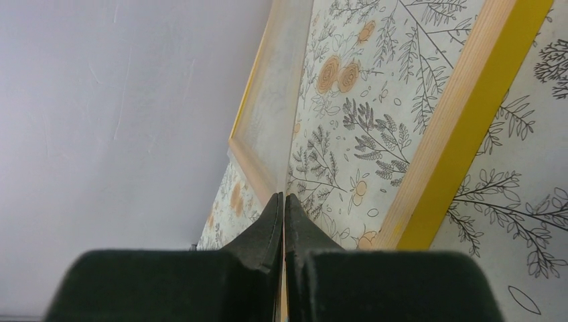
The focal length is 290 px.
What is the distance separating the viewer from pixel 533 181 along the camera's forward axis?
109 mm

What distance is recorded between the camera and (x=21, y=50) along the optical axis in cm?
45.4

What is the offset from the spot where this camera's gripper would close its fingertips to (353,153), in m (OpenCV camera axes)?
(0.050, -0.026, 0.067)

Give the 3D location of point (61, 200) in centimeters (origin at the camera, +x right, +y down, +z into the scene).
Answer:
(-45.4, 7.4, 57.9)

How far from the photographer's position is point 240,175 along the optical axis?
18.59 inches

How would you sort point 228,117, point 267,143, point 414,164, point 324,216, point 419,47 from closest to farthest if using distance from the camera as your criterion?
point 414,164
point 419,47
point 324,216
point 267,143
point 228,117

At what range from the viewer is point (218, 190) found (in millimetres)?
654

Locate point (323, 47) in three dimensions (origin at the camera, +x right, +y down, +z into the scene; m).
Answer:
(0.039, -0.126, 0.311)

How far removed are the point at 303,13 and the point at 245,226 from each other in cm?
30.2

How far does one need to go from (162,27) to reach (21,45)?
0.703 ft

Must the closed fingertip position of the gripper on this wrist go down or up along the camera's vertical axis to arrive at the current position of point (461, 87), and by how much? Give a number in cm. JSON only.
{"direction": "up", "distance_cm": 5.2}

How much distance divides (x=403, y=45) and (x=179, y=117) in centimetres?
46.4

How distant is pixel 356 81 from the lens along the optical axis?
0.777 feet

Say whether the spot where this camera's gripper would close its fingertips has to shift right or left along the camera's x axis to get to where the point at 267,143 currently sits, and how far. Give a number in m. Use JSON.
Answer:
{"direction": "left", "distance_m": 0.025}

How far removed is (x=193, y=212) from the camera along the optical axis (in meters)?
0.667

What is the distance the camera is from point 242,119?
521 mm

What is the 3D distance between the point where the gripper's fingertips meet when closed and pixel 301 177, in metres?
0.133

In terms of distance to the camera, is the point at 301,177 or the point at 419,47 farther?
the point at 301,177

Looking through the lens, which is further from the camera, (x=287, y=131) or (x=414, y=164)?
(x=287, y=131)

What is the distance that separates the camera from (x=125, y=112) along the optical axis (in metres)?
0.533

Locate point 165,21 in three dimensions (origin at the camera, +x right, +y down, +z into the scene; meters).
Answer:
(-0.204, -0.240, 0.485)

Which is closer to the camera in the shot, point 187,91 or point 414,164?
point 414,164

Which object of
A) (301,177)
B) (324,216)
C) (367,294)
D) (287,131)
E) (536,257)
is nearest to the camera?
(367,294)

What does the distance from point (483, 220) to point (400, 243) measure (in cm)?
3.6

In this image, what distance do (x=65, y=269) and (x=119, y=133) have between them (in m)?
0.365

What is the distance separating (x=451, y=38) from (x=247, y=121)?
1.273 ft

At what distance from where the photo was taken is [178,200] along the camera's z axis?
2.106 feet
